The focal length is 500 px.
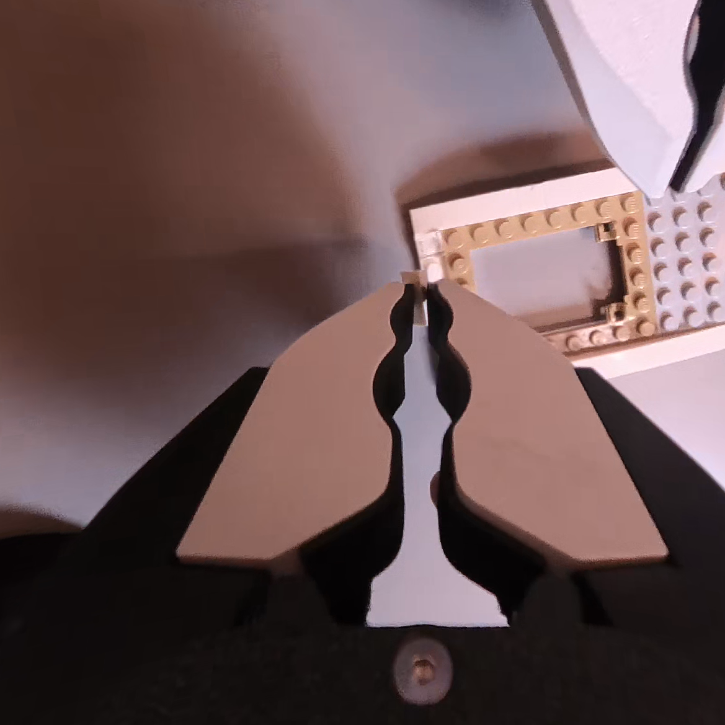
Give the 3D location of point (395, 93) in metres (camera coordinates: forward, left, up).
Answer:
(0.147, -0.012, 0.084)

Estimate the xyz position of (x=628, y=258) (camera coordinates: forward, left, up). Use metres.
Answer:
(0.148, -0.087, 0.034)

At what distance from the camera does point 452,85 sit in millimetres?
145

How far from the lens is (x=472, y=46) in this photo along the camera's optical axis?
141 mm

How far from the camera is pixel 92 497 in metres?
0.190

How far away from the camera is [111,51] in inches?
5.98

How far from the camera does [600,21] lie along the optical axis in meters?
0.078

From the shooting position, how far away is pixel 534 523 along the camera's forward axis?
67 millimetres

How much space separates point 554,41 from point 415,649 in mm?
103

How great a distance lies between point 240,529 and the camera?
7.2 centimetres

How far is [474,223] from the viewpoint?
0.149 m

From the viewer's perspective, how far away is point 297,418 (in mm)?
88

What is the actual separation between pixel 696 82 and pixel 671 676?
105 mm

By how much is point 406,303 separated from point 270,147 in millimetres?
77

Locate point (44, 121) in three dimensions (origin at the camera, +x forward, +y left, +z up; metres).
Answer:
(0.159, 0.094, 0.074)
